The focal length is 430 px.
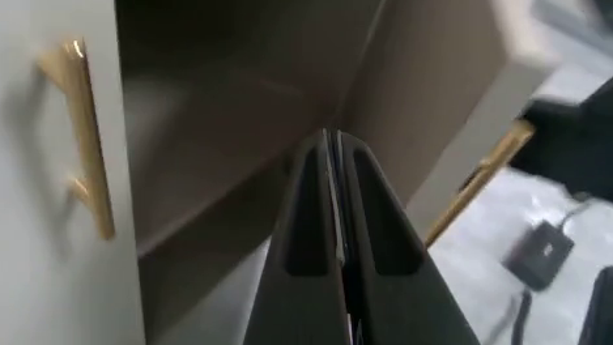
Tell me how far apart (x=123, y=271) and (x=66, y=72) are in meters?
0.214

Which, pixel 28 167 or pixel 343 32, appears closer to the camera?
pixel 28 167

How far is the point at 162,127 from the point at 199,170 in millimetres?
77

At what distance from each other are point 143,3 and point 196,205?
40.5 cm

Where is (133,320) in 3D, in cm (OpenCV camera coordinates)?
(-16.8, 14.4, 41.1)

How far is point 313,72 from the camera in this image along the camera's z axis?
57.0 cm

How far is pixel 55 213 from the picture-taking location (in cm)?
22.4

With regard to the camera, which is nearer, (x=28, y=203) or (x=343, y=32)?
(x=28, y=203)

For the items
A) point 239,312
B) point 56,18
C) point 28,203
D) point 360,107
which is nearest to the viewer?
point 56,18

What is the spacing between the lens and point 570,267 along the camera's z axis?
1.105 m

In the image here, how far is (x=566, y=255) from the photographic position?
3.617 feet

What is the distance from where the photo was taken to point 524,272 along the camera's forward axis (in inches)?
40.76

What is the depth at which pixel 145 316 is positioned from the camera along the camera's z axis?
0.584 metres

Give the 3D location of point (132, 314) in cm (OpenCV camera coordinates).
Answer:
(-16.5, 13.4, 40.1)

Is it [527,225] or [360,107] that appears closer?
[360,107]

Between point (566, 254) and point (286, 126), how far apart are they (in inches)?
36.58

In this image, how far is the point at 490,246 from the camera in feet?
3.584

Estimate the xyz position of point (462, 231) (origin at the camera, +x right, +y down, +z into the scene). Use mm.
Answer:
(401, 153, 1110)

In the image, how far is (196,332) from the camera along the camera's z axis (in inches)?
29.71

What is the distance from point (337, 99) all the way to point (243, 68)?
14.9 cm

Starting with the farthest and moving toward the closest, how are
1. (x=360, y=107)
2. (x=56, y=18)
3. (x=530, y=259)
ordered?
(x=530, y=259)
(x=360, y=107)
(x=56, y=18)

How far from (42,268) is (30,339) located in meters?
0.072

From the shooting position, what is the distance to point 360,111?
1.593 feet
